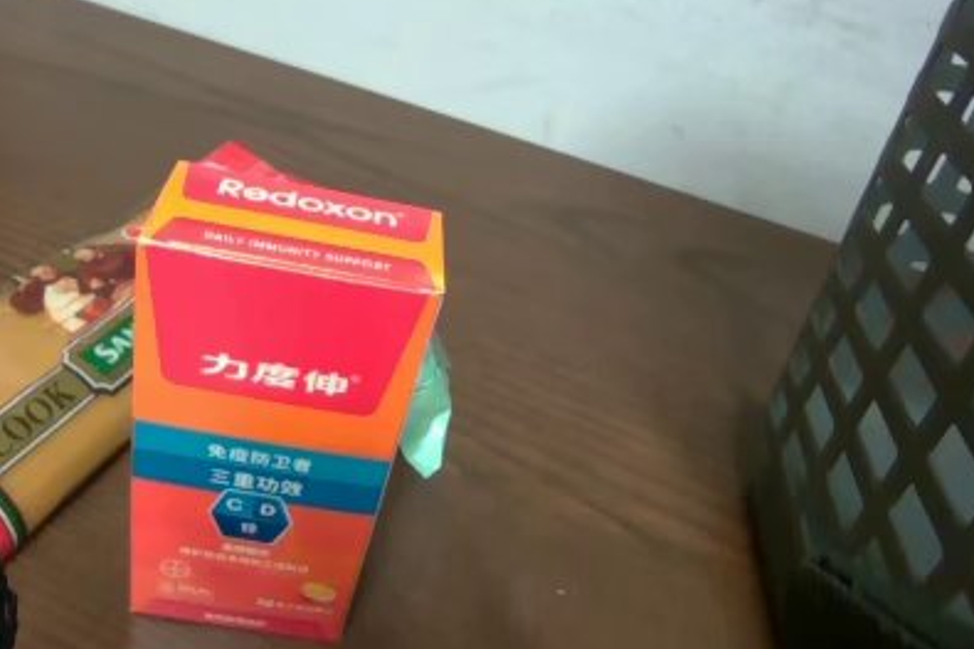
- breadth of the orange Redoxon box at pixel (287, 398): 7 centimetres
